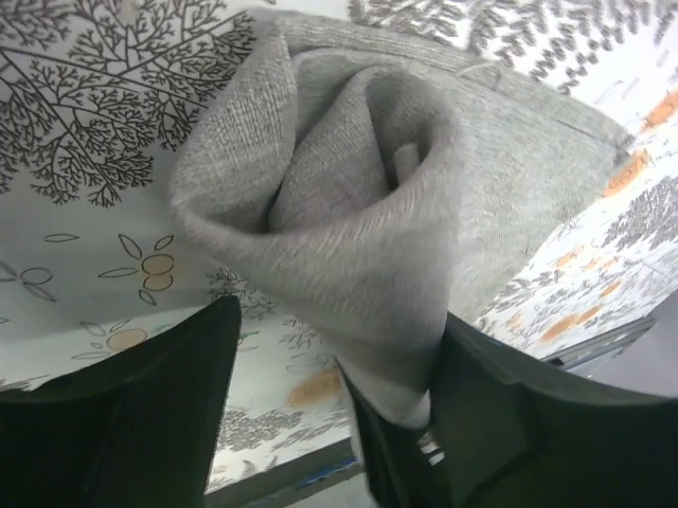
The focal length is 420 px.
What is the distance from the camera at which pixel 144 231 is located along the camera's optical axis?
4.65 inches

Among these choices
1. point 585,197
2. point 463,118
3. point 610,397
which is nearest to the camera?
point 610,397

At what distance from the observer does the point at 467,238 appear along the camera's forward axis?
197mm

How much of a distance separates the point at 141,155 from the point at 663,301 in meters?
0.677

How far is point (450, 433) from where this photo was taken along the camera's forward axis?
10.6 cm

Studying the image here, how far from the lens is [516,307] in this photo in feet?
0.968

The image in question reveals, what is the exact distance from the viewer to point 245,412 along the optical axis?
8.88 inches

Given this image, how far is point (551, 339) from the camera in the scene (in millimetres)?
403

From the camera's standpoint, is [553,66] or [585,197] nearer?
[553,66]

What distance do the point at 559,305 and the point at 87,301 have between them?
339mm

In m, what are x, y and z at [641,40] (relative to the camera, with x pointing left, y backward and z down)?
(-0.115, -0.153, -0.081)

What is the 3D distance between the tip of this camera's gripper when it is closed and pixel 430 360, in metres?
0.044

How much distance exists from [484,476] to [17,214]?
0.397 feet

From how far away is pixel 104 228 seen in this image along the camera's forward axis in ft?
0.367

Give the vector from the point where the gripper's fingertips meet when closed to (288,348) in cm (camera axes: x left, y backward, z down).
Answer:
(1.9, -4.9, 2.5)

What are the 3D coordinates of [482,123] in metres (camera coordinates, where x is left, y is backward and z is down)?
(-0.054, -0.147, -0.048)

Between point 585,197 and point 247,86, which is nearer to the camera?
point 247,86

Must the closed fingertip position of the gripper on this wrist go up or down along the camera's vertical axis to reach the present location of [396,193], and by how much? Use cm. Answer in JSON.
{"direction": "up", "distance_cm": 3.2}

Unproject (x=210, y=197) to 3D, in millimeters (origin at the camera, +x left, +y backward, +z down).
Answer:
(27, -93, -14)

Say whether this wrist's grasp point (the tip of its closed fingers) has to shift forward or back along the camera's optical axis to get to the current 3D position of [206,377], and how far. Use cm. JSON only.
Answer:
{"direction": "back", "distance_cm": 4.0}

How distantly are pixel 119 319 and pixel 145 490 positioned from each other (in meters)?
0.074

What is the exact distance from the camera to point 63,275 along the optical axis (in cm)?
11.7

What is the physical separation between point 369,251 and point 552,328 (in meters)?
0.356

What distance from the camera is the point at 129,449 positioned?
2.73 inches

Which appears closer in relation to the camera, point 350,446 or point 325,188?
point 325,188

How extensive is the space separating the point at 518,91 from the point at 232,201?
0.360ft

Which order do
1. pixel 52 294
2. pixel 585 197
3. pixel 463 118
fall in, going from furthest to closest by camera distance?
pixel 585 197 → pixel 463 118 → pixel 52 294
